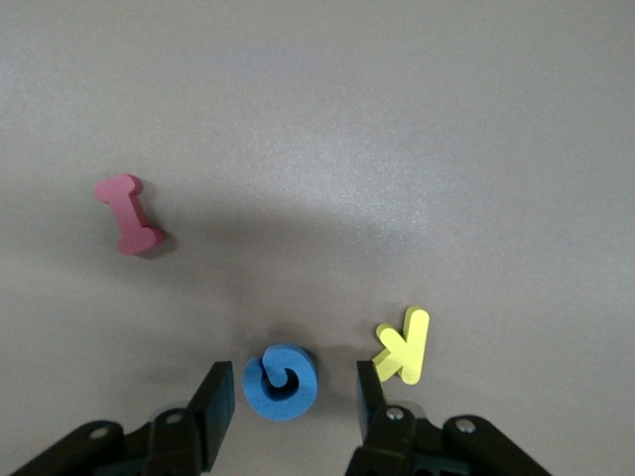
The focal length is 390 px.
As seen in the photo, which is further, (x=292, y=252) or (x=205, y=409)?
(x=292, y=252)

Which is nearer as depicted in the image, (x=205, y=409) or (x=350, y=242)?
(x=205, y=409)

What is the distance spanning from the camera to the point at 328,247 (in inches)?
6.49

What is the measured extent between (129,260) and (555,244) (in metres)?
0.186

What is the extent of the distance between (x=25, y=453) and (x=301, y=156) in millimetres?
175

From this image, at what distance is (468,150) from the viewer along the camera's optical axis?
0.165 metres

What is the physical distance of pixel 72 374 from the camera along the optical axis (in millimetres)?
163

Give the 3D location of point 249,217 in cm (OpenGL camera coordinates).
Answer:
(-3.0, 0.9, -16.2)

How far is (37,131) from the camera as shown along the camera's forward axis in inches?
6.11

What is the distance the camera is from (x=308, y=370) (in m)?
0.160

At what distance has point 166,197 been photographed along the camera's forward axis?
16.0cm

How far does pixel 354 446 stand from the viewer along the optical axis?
0.565ft

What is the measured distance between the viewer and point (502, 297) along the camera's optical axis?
0.171m

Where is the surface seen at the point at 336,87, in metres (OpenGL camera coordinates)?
(0.007, 0.064, -0.160)

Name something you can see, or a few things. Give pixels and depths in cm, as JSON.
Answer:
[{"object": "yellow letter", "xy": [402, 345], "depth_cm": 16.2}, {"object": "blue letter", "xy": [281, 382], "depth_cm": 16.0}]

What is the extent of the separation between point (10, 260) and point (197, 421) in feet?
0.363

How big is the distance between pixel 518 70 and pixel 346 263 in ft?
0.364
